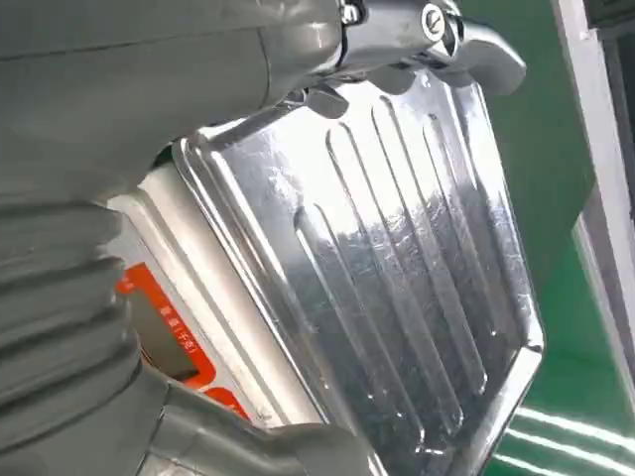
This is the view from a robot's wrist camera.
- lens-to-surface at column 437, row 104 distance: 0.293 meters
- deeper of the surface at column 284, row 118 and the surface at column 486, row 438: the surface at column 486, row 438
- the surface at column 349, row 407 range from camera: 0.244 meters
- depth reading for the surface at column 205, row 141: 0.179 meters
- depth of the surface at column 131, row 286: 0.182 meters
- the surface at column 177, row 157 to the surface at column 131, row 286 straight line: 0.058 meters
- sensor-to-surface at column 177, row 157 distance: 0.172 meters
